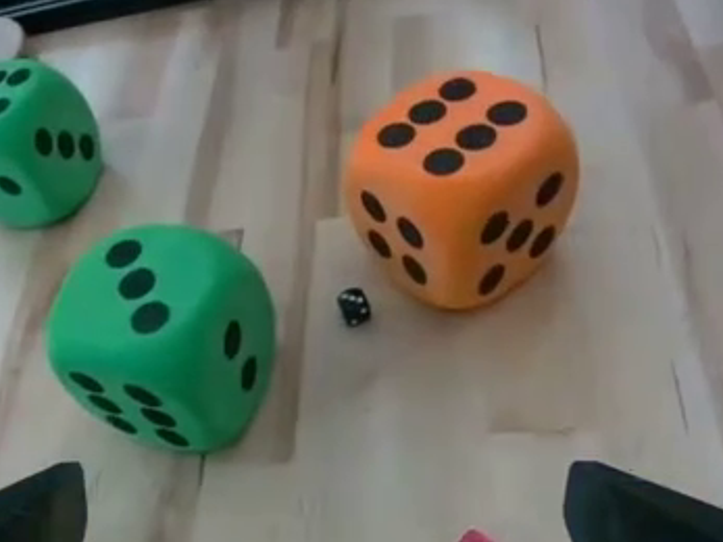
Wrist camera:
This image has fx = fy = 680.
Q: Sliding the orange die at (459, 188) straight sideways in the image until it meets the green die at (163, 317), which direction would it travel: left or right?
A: Left.
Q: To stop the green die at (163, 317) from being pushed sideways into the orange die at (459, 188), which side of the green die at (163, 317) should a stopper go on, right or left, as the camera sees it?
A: Right.
